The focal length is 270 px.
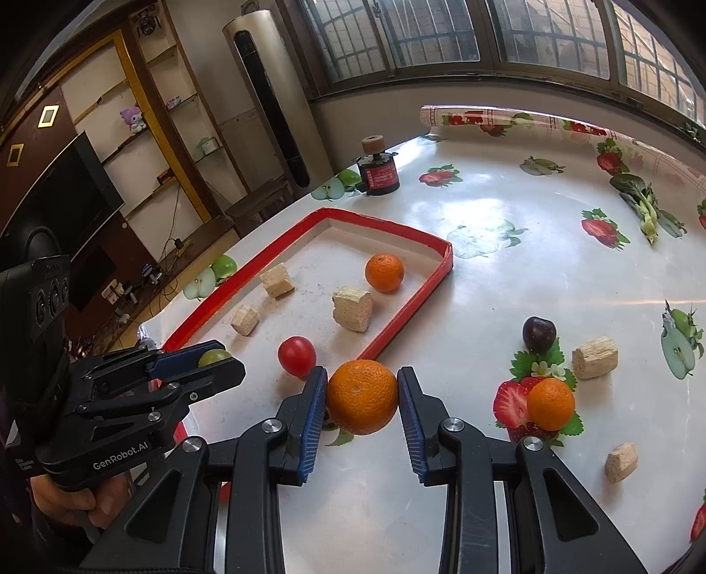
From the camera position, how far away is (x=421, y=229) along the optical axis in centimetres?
31.7

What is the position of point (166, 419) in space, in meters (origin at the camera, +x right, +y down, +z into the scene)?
(-0.092, 0.055, 0.096)

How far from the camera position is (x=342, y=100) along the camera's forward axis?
1505 mm

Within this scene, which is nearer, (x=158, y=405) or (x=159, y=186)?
(x=158, y=405)

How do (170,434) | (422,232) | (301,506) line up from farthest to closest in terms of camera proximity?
(422,232) → (301,506) → (170,434)

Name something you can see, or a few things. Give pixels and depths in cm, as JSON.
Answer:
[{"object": "tray", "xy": [445, 260], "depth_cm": 22.8}, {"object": "dark plum", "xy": [538, 334], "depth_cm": 16.7}]

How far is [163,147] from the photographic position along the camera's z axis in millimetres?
1285

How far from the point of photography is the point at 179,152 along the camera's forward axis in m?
1.38

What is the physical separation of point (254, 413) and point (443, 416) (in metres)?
0.18

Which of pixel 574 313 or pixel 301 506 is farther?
pixel 574 313

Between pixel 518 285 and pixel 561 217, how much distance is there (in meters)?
0.15

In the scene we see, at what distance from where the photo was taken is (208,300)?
0.29 metres

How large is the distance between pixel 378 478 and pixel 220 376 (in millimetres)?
122

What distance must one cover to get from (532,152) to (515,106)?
0.85 metres

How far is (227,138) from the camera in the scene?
5.288 ft

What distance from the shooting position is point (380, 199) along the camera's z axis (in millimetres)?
397

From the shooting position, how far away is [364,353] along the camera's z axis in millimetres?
190

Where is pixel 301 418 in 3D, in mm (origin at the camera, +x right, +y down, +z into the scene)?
(-20, 38, 84)
